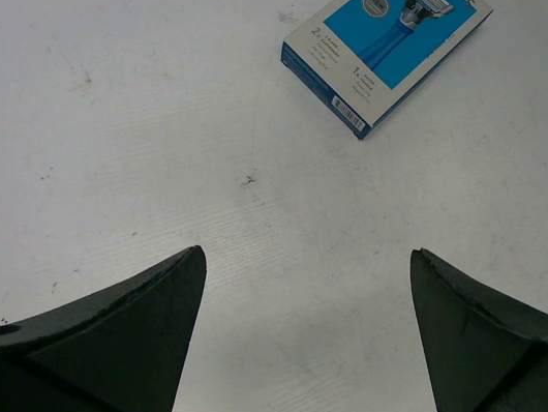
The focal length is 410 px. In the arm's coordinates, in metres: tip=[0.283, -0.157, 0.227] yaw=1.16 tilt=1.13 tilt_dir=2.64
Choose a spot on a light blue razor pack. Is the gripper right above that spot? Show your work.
Light blue razor pack: at (376, 40)
Going straight down, the gripper lands at: (276, 283)
Offset right in the image ≈ 0.083 m
Offset up in the image ≈ 0.220 m
Image right, in the arm's axes = (cos(yaw), sin(yaw)) = (cos(1.16), sin(1.16)) = (0.399, 0.917)
Image up, in the arm's axes = (-sin(yaw), cos(yaw)) = (-0.917, 0.399)
Move = offset right × image right + offset up × image up = 0.083 × (0.399, 0.917) + 0.220 × (-0.917, 0.399) = (-0.169, 0.164) m
Goal = tip + move = (0.283, -0.157) + (-0.169, 0.164) = (0.114, 0.007) m
Length of the move = √((-0.169)² + 0.164²) = 0.235 m
Lined up (within 0.02 m)? 0.235 ≥ 0.02, so no
